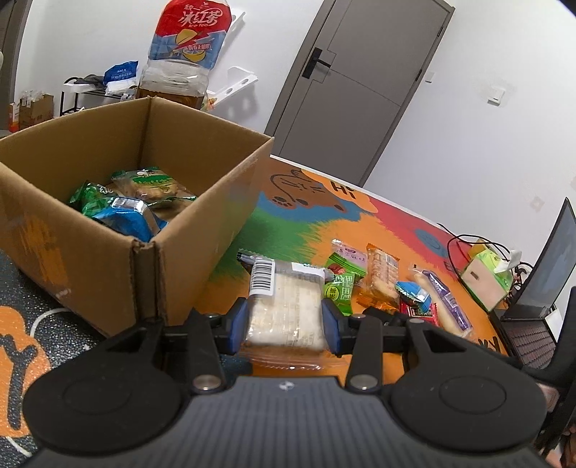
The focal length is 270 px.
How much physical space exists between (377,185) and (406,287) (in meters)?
1.723

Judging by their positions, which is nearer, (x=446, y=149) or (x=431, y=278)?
(x=431, y=278)

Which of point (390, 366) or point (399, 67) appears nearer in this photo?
point (390, 366)

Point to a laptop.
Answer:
(540, 281)

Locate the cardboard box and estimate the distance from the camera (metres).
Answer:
(202, 234), 0.128 metres

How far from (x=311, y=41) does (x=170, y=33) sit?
1.560 metres

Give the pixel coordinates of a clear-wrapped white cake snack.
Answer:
[284, 310]

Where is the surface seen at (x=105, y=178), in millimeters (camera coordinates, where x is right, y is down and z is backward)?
(-180, -62, -220)

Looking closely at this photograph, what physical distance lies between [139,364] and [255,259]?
10.9 cm

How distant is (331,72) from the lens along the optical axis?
1.526 meters

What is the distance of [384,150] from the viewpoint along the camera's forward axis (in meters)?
1.845

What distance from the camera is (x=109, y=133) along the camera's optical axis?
0.199 metres

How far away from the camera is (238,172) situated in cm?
15.6

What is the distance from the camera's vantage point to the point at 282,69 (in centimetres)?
150.6

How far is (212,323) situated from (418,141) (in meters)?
1.747

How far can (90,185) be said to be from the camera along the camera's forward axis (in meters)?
0.180

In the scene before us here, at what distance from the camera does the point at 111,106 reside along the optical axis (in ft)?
0.602

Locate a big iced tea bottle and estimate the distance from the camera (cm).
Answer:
(184, 54), 28.2 cm

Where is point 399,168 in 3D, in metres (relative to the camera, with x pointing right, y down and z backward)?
(0.759, -0.480, -1.621)

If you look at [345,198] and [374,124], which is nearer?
[345,198]

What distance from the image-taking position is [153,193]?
221 mm
